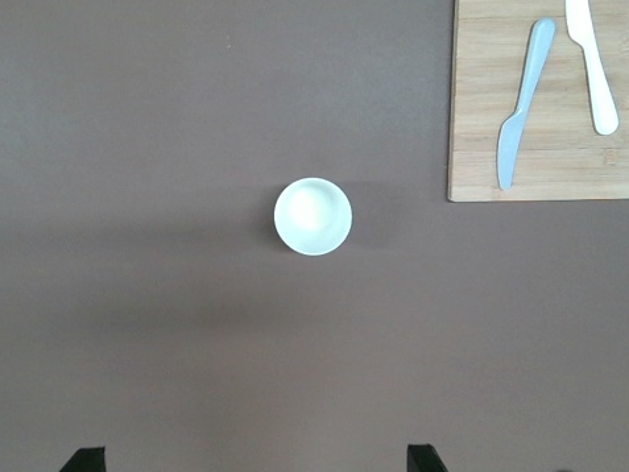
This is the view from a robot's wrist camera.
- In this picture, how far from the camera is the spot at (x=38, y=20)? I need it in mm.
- 551 mm
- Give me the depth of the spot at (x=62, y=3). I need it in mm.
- 548 mm
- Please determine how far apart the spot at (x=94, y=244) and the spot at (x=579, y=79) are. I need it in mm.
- 561 mm
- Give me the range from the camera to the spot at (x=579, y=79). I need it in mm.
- 547 mm
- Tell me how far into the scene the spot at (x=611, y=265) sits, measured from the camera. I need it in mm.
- 593 mm
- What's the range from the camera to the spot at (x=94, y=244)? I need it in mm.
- 590 mm
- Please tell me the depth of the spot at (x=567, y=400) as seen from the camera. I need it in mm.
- 620 mm
